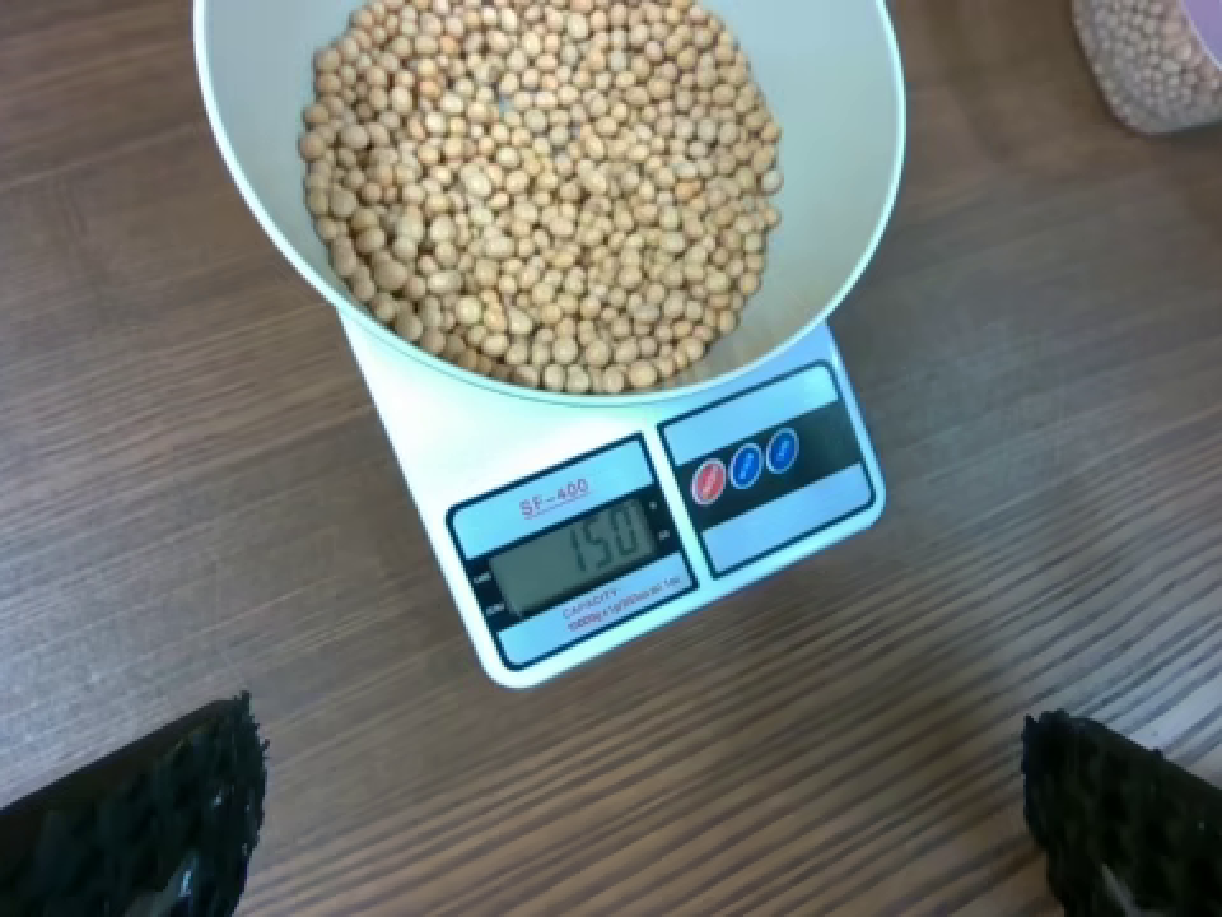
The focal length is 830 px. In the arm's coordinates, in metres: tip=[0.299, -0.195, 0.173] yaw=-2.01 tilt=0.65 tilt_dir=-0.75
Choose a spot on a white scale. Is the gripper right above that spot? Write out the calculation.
White scale: pixel (607, 513)
Where the gripper would land: (538, 648)
Error right in the picture: about 0.020 m
Error up in the picture: about 0.044 m
Picture right, in the arm's axes = (cos(yaw), sin(yaw)) = (cos(-2.01), sin(-2.01)) = (-0.425, -0.905)
Picture up, in the arm's axes = (-sin(yaw), cos(yaw)) = (0.905, -0.425)
Move = error right * picture right + error up * picture up = 0.020 * (-0.425, -0.905) + 0.044 * (0.905, -0.425) = (0.031, -0.037) m
Target = tip + move = (0.299, -0.195) + (0.031, -0.037) = (0.330, -0.232) m
Length of the move = sqrt(0.031^2 + (-0.037)^2) = 0.048 m
Lined up (within 0.02 m)? 0.048 >= 0.02, so no
